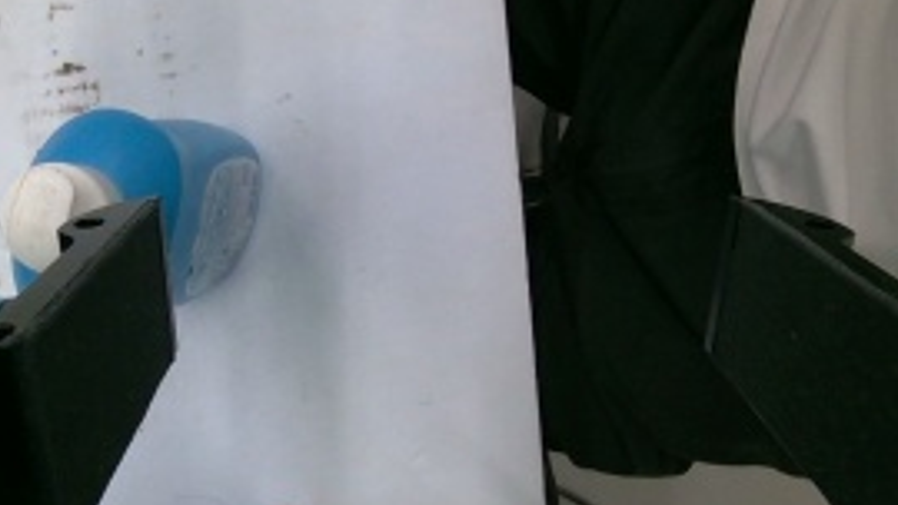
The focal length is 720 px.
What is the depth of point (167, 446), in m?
0.405
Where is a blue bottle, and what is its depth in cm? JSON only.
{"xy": [118, 157], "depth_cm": 22.5}
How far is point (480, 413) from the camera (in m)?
0.402
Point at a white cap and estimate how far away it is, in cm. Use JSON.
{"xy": [58, 191], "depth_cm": 19.7}
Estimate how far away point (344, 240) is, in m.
0.397
